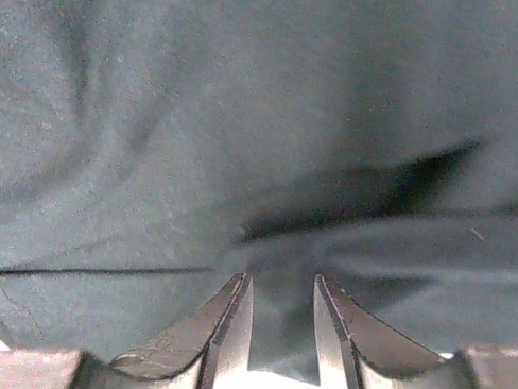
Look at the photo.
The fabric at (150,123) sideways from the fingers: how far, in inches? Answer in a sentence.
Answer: To be in line with the fabric at (150,123), the fingertips should slide 1.9 in left.
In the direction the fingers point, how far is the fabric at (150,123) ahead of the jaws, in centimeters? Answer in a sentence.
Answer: The forward offset of the fabric at (150,123) from the gripper's fingertips along the approach axis is 4.2 cm.
